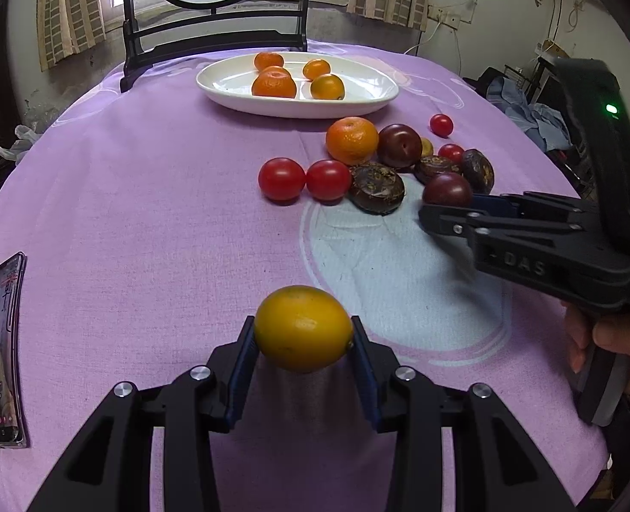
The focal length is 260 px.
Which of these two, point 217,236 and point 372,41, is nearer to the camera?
point 217,236

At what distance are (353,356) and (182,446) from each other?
0.07m

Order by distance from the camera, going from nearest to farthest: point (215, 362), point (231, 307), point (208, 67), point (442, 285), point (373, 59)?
point (215, 362) < point (231, 307) < point (442, 285) < point (208, 67) < point (373, 59)

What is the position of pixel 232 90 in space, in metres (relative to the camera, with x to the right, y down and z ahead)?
(-0.102, -0.211, 0.275)

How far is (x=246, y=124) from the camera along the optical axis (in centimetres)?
23.3

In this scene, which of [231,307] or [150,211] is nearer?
[231,307]

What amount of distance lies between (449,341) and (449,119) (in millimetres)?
276

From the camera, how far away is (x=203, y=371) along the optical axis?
75 millimetres

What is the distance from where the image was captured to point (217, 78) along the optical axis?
11.03 inches

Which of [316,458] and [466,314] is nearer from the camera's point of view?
[316,458]

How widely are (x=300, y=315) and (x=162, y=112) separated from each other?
302 millimetres

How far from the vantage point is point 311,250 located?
15.6 centimetres

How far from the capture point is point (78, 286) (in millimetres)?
118

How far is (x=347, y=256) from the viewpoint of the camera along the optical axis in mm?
157

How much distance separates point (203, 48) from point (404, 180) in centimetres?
47.1

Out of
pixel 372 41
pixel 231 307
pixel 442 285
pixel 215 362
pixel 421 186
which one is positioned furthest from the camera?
pixel 372 41

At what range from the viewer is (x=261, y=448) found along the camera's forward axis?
9.2 cm

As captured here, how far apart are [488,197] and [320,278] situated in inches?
5.38

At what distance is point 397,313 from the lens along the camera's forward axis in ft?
0.45

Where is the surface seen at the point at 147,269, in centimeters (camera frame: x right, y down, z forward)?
(-9.9, 0.8, 13.4)

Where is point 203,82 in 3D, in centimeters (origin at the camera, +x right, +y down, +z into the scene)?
(-13.1, -20.9, 24.5)

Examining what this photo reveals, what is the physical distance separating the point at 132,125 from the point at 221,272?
0.24m

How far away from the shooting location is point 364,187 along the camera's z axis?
0.17 metres
